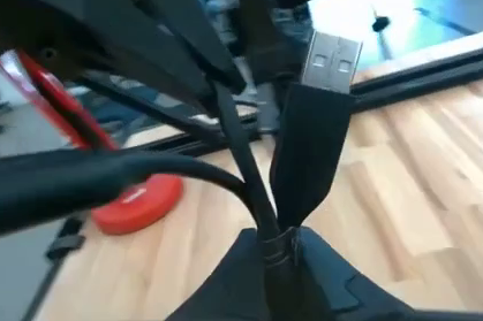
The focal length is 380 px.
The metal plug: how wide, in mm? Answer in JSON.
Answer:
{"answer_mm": 13}
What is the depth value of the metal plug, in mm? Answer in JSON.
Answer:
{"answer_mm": 100}
